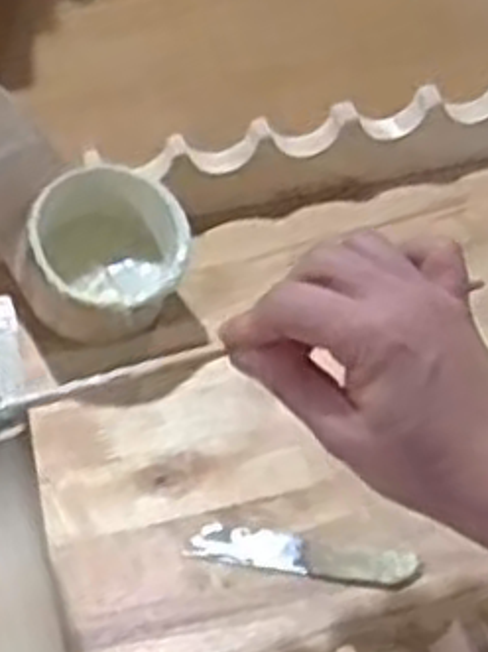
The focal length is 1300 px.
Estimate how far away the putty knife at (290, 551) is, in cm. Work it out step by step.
Opposite edges: (189, 537), (420, 575)
Real size across the view ≈ 10.6 cm
Size in the image = √((420 − 189)² + (575 − 537)²) = 234 px
Depth = focal length × real size / size in the image = 1300 × 10.6 / 234 = 58.9 cm
